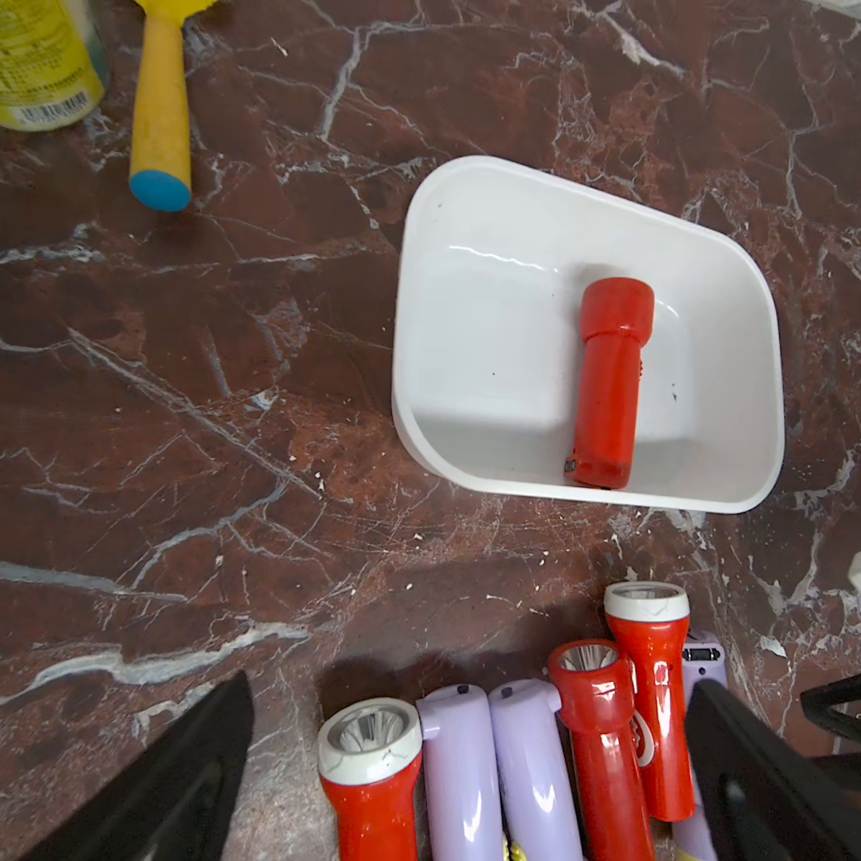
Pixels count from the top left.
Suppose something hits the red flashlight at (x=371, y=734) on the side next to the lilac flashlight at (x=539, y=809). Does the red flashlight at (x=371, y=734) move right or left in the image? Left
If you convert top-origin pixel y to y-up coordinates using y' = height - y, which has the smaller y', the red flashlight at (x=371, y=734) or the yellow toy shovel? The red flashlight
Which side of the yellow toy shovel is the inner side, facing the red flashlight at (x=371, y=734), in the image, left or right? Right
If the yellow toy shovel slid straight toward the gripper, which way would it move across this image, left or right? Right
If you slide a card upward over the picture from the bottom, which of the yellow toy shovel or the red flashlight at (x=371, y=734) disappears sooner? The red flashlight
